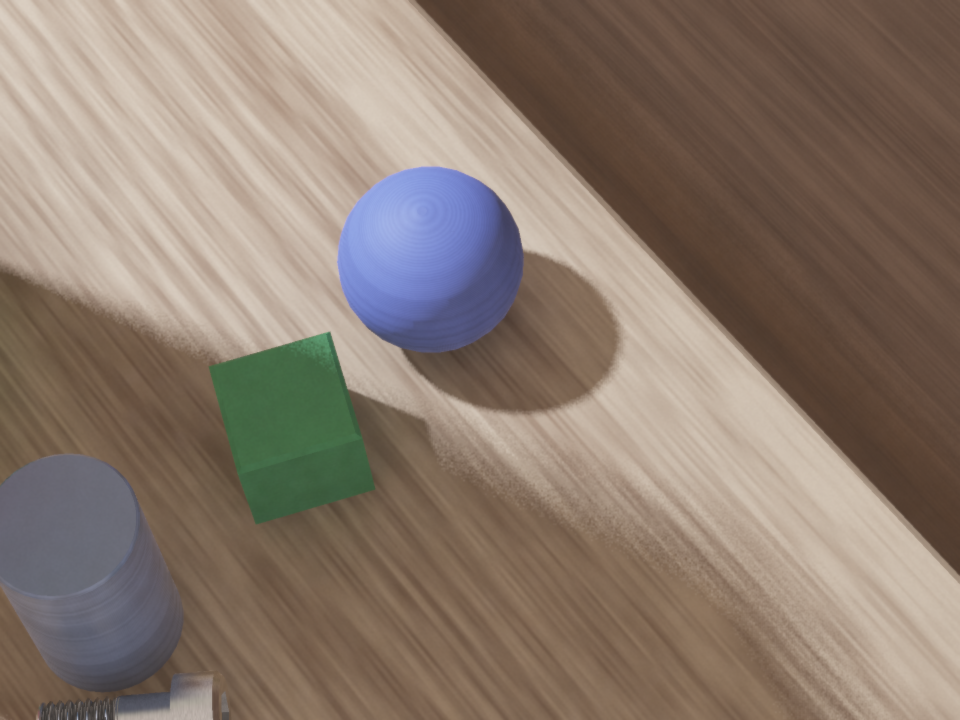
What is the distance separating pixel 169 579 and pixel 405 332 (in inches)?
2.81

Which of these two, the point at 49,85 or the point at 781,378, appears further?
the point at 781,378

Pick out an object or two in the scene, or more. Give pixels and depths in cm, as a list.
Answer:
- cylinder (86, 573): 50.1 cm

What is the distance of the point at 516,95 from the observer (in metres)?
1.43

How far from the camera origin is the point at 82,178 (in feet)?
1.98

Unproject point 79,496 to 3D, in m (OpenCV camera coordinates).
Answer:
(-0.078, 0.026, 0.509)

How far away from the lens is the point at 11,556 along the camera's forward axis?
50.4cm

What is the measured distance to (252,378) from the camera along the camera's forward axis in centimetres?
54.5

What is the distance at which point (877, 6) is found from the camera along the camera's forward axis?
1000 mm

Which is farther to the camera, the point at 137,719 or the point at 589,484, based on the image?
the point at 589,484

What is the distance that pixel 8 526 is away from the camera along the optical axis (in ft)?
1.66

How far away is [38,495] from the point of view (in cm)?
51.0

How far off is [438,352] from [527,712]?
0.08 metres

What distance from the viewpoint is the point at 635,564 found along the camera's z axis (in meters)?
0.55

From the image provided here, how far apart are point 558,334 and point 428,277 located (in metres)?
0.04

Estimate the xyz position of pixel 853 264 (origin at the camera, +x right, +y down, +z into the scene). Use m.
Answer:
(0.166, -0.043, 1.170)

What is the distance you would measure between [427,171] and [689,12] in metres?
0.62

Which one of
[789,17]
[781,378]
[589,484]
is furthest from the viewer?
[781,378]
